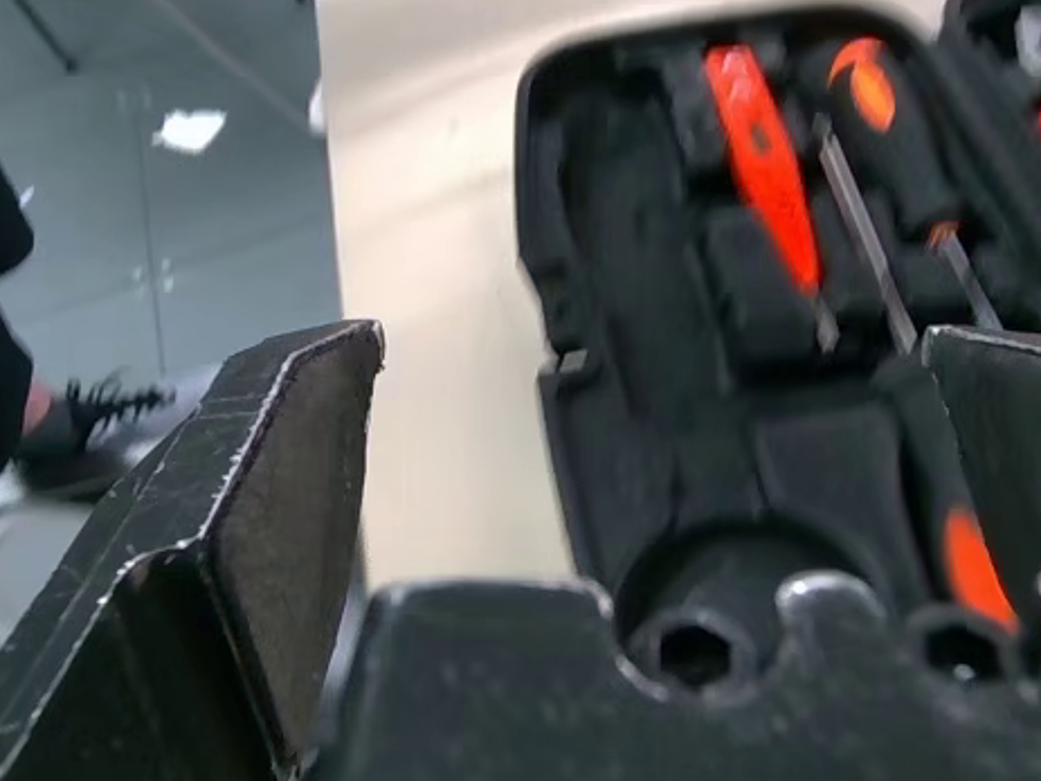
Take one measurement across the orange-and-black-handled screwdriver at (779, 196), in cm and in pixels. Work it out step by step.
Real span ≈ 1.7 cm
Edges: (749, 206), (802, 189)
Span in the image = sqrt((802 - 749)^2 + (206 - 189)^2) = 56 px
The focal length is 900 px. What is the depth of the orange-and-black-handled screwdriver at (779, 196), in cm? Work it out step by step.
Distance from the camera = focal length * real span / span in the image = 900 * 1.7 / 56 = 27.3 cm
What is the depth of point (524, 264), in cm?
24.9
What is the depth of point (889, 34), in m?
0.30
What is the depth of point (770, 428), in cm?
21.9
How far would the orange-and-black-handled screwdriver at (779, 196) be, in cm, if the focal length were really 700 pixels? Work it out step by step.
Distance from the camera = focal length * real span / span in the image = 700 * 1.7 / 56 = 21.2 cm
